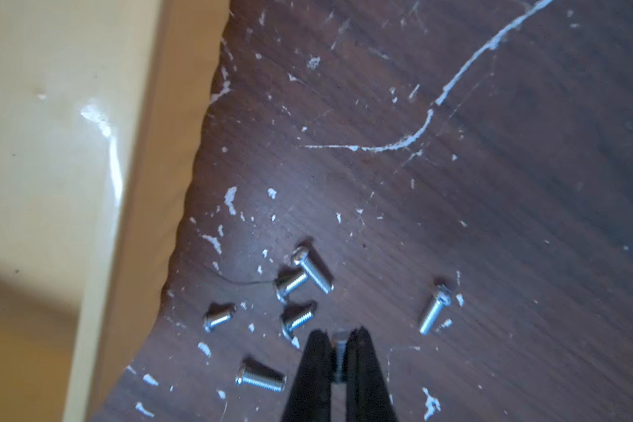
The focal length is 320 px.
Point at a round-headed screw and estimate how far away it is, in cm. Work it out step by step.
Pixel: (285, 285)
Endpoints: (277, 296), (300, 269)
Apparent size = sqrt((300 - 277)**2 + (296 - 269)**2) = 35 px
True size ~ 1.6 cm
Depth = focal length * true size / apparent size = 320 * 1.6 / 35 = 14.6 cm
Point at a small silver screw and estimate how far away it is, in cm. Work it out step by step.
Pixel: (298, 315)
Endpoints: (281, 330), (311, 301)
Apparent size = sqrt((311 - 281)**2 + (330 - 301)**2) = 42 px
True size ~ 1.9 cm
Depth = focal length * true size / apparent size = 320 * 1.9 / 42 = 14.5 cm
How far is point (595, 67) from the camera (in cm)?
12.3
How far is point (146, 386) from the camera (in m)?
0.17
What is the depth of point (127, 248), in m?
0.08
